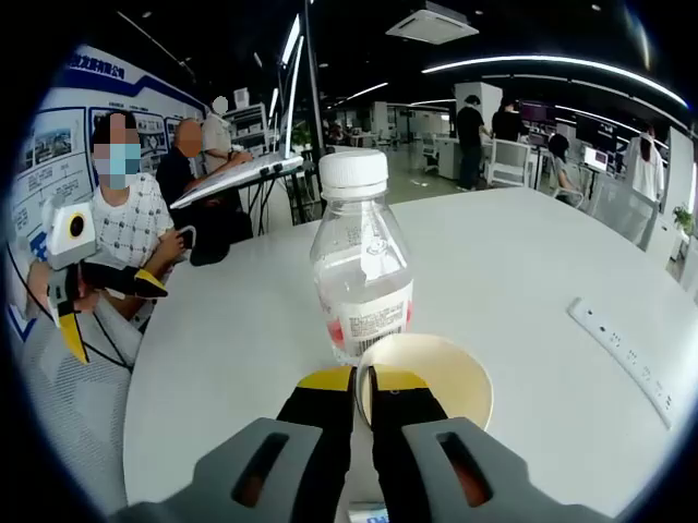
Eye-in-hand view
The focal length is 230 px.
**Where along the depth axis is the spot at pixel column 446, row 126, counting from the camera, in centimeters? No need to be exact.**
399 cm

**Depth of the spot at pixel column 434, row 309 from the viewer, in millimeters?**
247 mm

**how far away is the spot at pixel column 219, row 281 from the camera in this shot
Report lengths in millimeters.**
330 mm

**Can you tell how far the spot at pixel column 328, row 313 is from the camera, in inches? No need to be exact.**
5 in

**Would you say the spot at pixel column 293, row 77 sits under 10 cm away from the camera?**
no

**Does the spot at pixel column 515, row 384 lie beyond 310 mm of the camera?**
no

